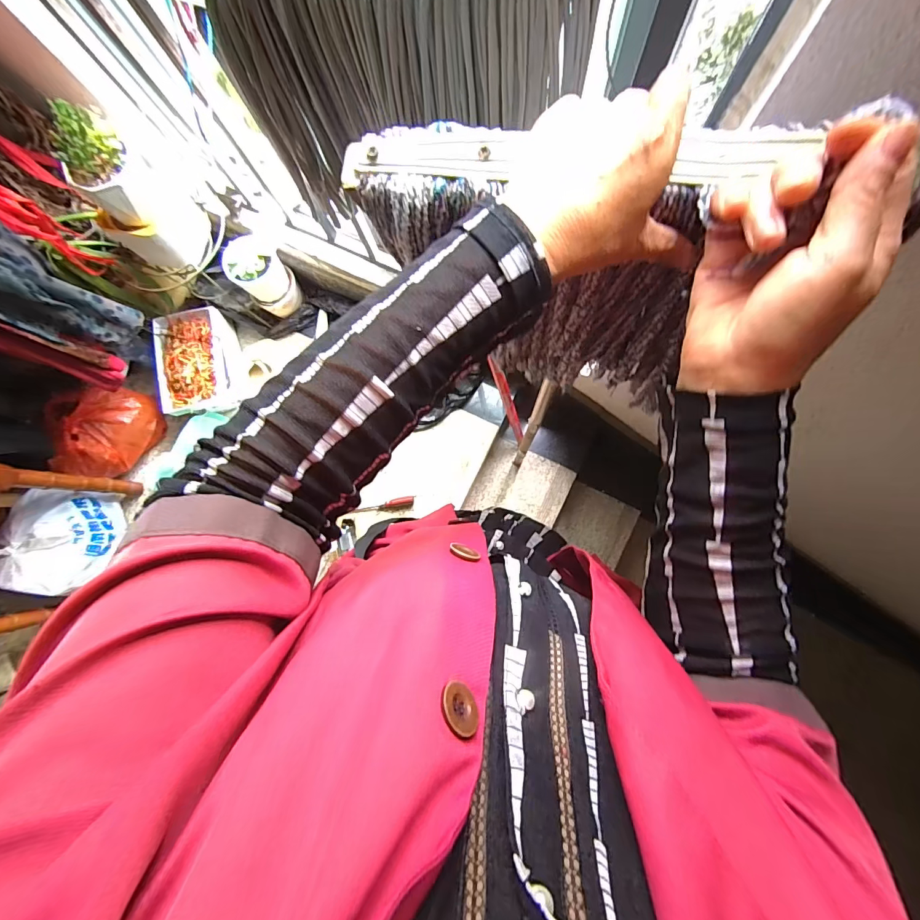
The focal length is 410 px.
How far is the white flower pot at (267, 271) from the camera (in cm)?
111.2
